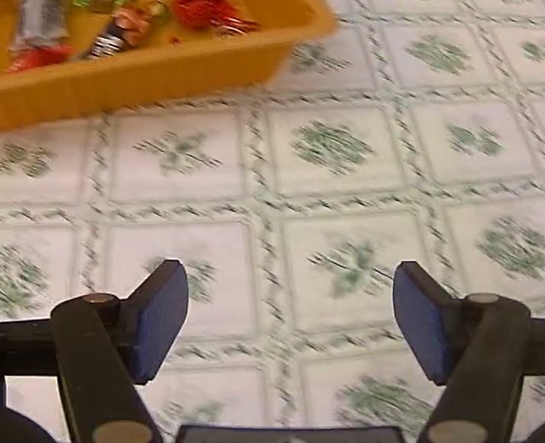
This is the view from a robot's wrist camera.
Can you tell how far the orange tray located at (x=182, y=87) is from the camera? approximately 36.8 cm
Distance of the patterned tablecloth located at (x=460, y=109) from the lens? approximately 39.3 cm
Which has the larger distance to the camera, point (x=297, y=252) or point (x=346, y=7)? point (x=346, y=7)
distance camera point (x=280, y=313) approximately 30.6 cm
depth of point (x=100, y=5) approximately 42.2 cm
Work out how far point (x=214, y=339) is from the camera's viewpoint. approximately 29.6 cm
Can you tell if point (x=277, y=268) is more than 70 cm away from the camera? no
What's the range from the camera to point (x=324, y=204)? approximately 34.4 cm
